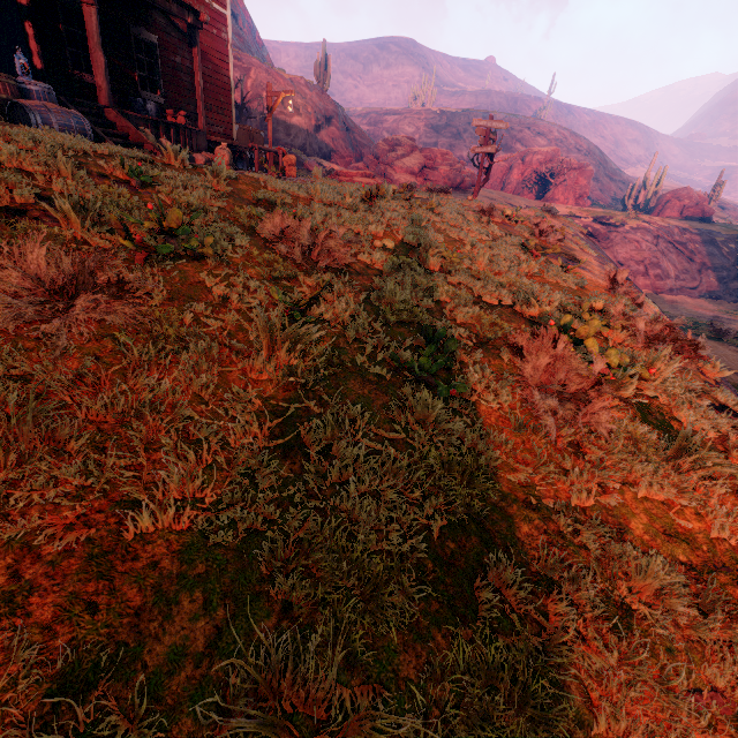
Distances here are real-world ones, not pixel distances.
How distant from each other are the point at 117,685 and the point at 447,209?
10.8 metres

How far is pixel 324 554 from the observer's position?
6.04 ft

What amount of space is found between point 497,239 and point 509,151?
57.4m

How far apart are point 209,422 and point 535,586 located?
2.21 m

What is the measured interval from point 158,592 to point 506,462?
240 cm

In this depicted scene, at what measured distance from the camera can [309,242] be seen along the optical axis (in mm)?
4691

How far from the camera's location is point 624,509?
2875 millimetres

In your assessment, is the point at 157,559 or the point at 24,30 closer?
the point at 157,559

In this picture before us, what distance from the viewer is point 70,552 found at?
166 centimetres

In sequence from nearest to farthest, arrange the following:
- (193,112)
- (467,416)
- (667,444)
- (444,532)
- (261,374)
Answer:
(444,532)
(261,374)
(467,416)
(667,444)
(193,112)

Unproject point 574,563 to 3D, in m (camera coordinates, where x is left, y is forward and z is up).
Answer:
(-1.30, 2.32, -1.22)

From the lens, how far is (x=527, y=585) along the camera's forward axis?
2066 millimetres

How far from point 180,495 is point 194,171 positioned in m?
6.37

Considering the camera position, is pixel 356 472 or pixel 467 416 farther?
pixel 467 416

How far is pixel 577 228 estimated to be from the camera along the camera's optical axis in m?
17.9

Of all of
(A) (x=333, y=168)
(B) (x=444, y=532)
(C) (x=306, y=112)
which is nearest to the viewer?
(B) (x=444, y=532)

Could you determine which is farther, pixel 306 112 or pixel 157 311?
pixel 306 112

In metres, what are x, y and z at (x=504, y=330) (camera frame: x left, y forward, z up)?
(-1.71, 4.66, 0.49)

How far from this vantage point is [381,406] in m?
3.08

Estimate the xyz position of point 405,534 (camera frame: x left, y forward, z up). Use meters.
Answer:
(-0.22, 2.20, -0.98)

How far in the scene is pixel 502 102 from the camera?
72.8 meters

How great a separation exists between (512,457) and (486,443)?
229mm

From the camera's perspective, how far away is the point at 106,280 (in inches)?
114
